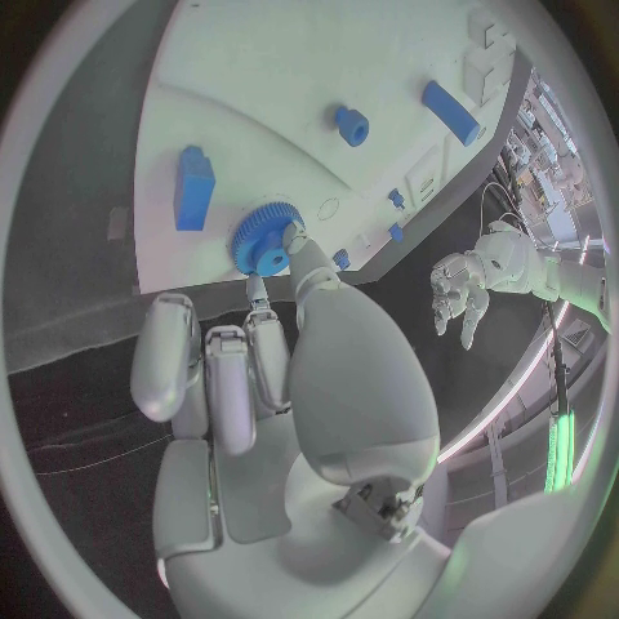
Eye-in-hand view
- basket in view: False.
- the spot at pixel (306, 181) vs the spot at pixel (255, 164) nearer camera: spot at pixel (255, 164)
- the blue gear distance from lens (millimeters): 111
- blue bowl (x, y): No blue bowl visible.
